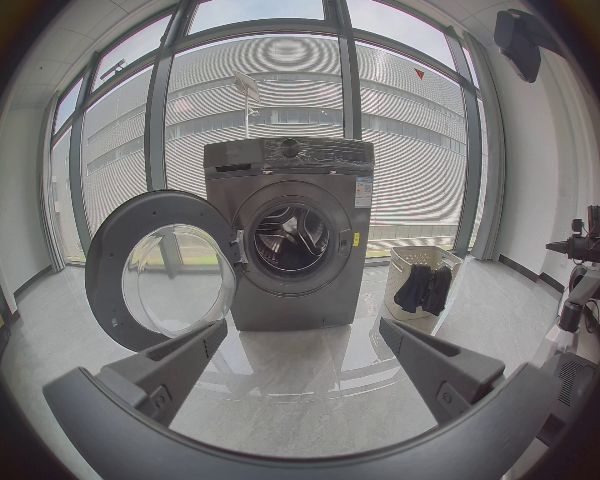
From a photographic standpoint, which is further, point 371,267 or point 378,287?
point 371,267

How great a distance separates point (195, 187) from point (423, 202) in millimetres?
1964

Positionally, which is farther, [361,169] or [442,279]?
[442,279]

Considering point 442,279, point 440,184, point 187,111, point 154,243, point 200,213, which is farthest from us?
point 440,184

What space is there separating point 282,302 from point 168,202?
0.561 meters

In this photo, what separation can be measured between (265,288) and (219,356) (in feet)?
1.307

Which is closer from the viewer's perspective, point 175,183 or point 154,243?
point 154,243

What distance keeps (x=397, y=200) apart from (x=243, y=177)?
1.253 meters

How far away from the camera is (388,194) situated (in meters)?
1.204

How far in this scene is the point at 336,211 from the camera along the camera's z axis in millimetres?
568

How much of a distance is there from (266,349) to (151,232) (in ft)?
2.162

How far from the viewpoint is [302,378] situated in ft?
1.704

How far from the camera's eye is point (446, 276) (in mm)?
618

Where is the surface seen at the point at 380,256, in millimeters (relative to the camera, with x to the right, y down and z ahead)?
(753, 158, 1405)

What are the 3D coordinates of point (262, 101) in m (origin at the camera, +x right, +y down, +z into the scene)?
(-0.265, -0.991, 0.927)

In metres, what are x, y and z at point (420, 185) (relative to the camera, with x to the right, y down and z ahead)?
(1.071, -0.485, 1.194)

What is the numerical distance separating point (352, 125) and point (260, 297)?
1.159m

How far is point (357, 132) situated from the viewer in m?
0.922

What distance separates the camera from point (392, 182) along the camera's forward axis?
1170mm

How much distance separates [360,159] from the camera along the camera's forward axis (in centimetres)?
49.8

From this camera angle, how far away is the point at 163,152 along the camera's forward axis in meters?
0.959

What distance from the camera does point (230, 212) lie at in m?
0.537

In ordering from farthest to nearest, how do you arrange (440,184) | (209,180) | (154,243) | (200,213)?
(440,184)
(209,180)
(200,213)
(154,243)
